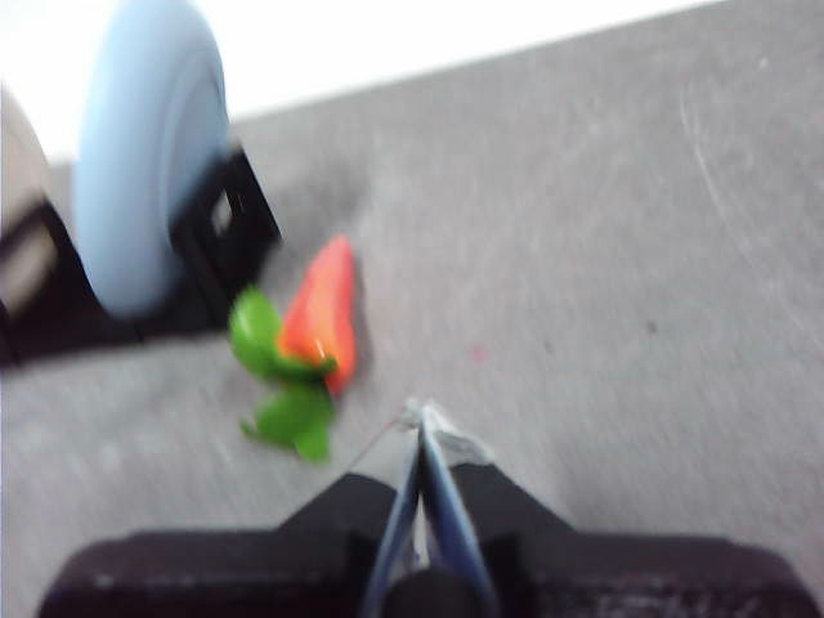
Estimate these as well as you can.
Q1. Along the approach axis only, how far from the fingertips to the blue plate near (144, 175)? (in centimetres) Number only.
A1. 18.4

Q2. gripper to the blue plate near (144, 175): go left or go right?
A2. left

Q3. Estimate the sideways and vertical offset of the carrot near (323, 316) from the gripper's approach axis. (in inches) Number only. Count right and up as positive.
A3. -2.1, -1.9

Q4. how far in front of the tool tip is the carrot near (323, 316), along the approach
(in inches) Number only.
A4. 7.1

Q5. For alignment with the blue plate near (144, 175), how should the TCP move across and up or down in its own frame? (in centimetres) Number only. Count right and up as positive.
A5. -14.0, 2.8

